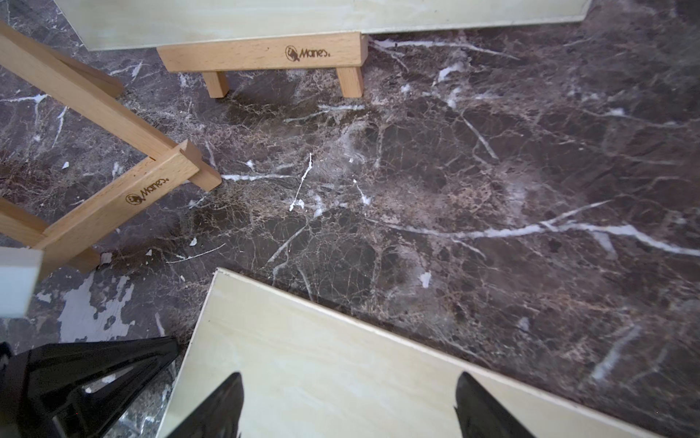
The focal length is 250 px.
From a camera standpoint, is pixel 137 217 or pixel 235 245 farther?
pixel 137 217

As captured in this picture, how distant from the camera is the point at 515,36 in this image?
8.55 inches

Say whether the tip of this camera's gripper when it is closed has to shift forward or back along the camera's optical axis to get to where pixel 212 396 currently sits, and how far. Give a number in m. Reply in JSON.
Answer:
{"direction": "back", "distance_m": 0.019}

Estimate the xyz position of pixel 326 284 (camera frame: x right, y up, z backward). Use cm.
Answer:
(-1.7, -5.0, -20.4)

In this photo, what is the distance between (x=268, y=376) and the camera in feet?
0.633

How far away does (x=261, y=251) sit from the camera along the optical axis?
223 millimetres

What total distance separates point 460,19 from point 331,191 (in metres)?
0.150

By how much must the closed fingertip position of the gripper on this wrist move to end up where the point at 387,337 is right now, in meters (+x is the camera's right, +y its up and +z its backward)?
(0.025, -0.031, -0.089)

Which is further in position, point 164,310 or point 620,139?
point 164,310

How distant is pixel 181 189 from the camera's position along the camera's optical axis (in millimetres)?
260

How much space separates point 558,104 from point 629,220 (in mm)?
95

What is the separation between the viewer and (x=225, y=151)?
0.848ft

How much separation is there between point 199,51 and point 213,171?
0.097m

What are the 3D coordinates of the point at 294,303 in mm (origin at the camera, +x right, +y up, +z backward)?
(-43, -63, -200)

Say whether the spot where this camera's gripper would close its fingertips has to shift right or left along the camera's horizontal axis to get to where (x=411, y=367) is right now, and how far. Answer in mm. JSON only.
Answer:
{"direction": "right", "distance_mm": 41}

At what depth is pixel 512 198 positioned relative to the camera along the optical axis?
0.187m

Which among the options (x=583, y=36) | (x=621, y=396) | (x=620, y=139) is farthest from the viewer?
(x=583, y=36)

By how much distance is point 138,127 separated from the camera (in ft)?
0.636

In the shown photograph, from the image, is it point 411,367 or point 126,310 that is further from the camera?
point 126,310

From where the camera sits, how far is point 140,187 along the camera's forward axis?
197mm

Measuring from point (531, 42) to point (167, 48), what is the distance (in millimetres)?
323

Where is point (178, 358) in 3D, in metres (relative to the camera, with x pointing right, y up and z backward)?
(-0.150, -0.115, -0.218)

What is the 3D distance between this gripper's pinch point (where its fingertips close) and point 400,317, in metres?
0.100

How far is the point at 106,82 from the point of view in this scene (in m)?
0.293

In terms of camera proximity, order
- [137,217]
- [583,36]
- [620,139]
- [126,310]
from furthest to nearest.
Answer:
[137,217]
[126,310]
[583,36]
[620,139]

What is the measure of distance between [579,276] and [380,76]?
22.1 cm

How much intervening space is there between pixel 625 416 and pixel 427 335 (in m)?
0.117
